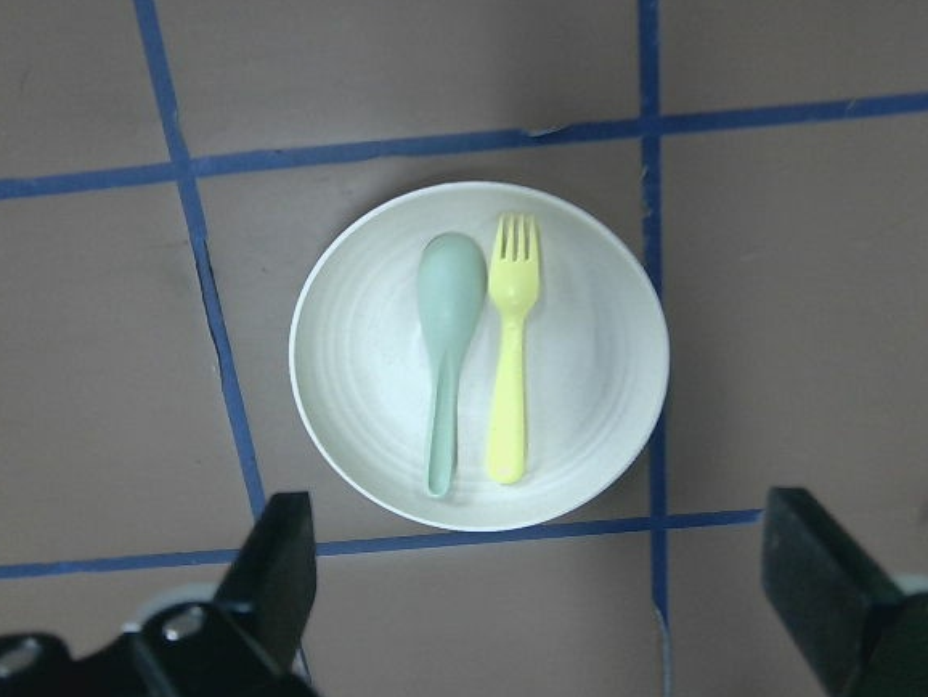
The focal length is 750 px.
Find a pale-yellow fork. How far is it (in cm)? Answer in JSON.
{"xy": [512, 376], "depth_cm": 40.8}
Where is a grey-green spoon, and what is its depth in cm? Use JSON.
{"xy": [448, 346], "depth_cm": 40.4}
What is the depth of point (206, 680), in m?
0.084
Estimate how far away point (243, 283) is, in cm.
39.9
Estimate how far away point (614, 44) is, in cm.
35.8
